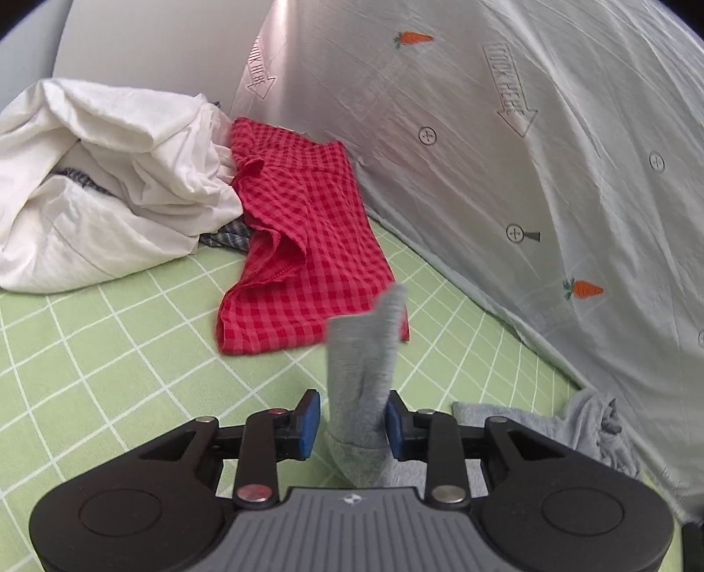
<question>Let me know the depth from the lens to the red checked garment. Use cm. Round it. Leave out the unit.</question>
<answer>29</answer>
